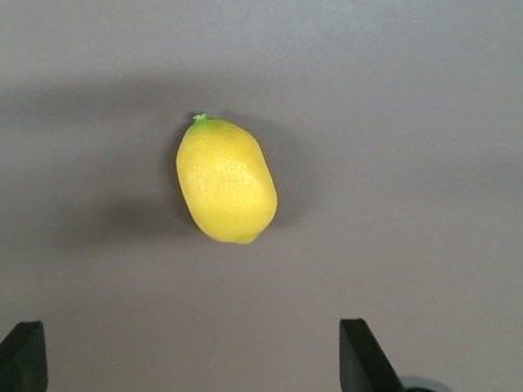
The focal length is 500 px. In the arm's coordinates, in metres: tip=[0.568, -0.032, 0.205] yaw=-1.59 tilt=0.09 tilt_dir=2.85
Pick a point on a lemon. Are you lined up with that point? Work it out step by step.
Lemon: at (225, 178)
Spot straight below the gripper: (213, 189)
Gap right in the picture ≈ 0.008 m
Gap up in the picture ≈ 0.007 m
Picture right, in the arm's axes = (cos(yaw), sin(yaw)) = (cos(-1.59), sin(-1.59)) = (-0.019, -1.000)
Picture up, in the arm's axes = (-sin(yaw), cos(yaw)) = (1.000, -0.019)
Move = gap right × picture right + gap up × picture up = 0.008 × (-0.019, -1.000) + 0.007 × (1.000, -0.019) = (0.007, -0.008) m
Target = tip + move = (0.568, -0.032) + (0.007, -0.008) = (0.575, -0.040) m
Distance to move = √(0.007² + (-0.008)²) = 0.011 m
Lined up (within 0.02 m)? 0.011 < 0.02, so yes
